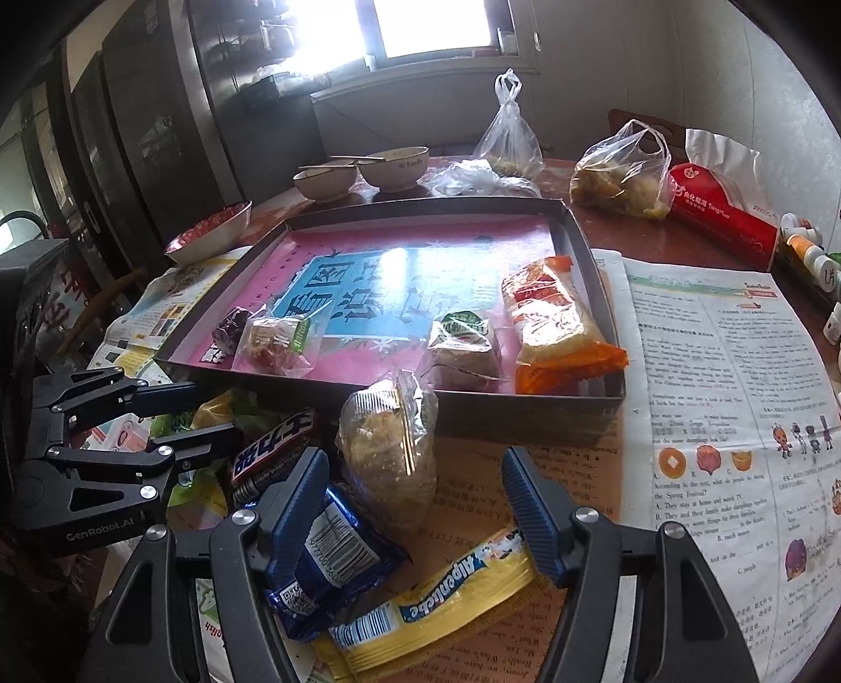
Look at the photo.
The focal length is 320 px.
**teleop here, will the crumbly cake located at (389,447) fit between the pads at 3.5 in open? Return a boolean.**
true

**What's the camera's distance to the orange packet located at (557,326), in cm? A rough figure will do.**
13 cm

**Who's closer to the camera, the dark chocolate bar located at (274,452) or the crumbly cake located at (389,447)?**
the crumbly cake

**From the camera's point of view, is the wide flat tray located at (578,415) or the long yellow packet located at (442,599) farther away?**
the wide flat tray

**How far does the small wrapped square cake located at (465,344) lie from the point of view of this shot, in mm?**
147 mm

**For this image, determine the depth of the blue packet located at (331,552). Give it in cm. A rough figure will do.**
10 cm

